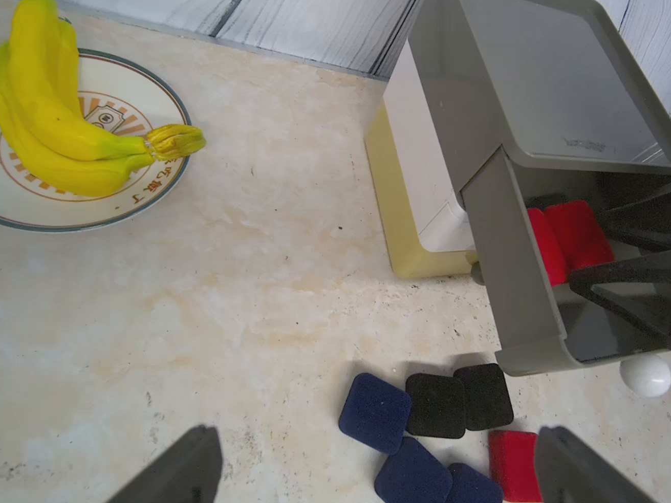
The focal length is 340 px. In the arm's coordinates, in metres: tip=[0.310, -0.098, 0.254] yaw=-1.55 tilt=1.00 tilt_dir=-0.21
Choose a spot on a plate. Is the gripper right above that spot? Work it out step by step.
Plate: at (128, 103)
Where the gripper would land: (272, 434)
Error right in the image ≈ -0.185 m
Error up in the image ≈ 0.288 m
Image right, in the arm's axes = (cos(yaw), sin(yaw)) = (cos(-1.55), sin(-1.55)) = (0.021, -1.000)
Image up, in the arm's axes = (-sin(yaw), cos(yaw)) = (1.000, 0.021)
Move = error right * image right + error up * image up = -0.185 * (0.021, -1.000) + 0.288 * (1.000, 0.021) = (0.284, 0.191) m
Target = tip + move = (0.310, -0.098) + (0.284, 0.191) = (0.594, 0.093) m
Distance to move = sqrt(0.284^2 + 0.191^2) = 0.342 m
Lined up (within 0.02 m)? 0.342 >= 0.02, so no
